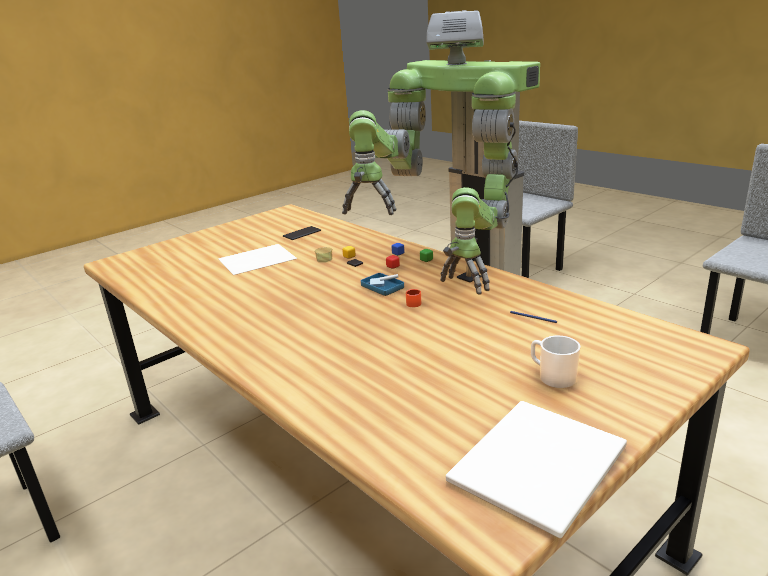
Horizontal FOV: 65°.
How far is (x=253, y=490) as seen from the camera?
88.13 inches

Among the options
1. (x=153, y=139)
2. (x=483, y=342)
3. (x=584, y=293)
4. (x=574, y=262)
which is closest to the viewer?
(x=483, y=342)

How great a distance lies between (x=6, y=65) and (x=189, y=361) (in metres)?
2.88

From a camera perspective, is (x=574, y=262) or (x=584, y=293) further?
(x=574, y=262)

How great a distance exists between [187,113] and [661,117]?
4.57 metres

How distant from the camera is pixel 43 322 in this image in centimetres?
367.0

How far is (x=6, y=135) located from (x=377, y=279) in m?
3.83

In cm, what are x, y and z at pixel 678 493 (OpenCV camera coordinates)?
(84.7, 59.1, 174.3)

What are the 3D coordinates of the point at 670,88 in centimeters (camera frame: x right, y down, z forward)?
(280.0, -195.0, 592.4)

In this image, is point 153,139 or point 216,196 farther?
point 216,196

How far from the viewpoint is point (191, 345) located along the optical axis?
5.723 ft

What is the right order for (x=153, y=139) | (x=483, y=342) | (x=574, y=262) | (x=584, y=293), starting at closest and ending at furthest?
(x=483, y=342) → (x=584, y=293) → (x=574, y=262) → (x=153, y=139)

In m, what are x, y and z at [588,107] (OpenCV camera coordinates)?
(2.236, -1.974, 6.628)

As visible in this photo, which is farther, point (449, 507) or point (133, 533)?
point (133, 533)

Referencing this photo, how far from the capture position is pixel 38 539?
2091 millimetres

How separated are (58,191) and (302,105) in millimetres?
2417

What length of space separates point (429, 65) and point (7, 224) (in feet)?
12.99

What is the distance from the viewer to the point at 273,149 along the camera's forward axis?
598.2 centimetres

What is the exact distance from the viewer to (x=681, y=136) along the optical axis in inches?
235.95

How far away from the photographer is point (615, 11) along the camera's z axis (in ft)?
19.94

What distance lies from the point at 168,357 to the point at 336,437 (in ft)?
5.32

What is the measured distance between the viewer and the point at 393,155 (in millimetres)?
1995

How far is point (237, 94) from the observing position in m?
5.58
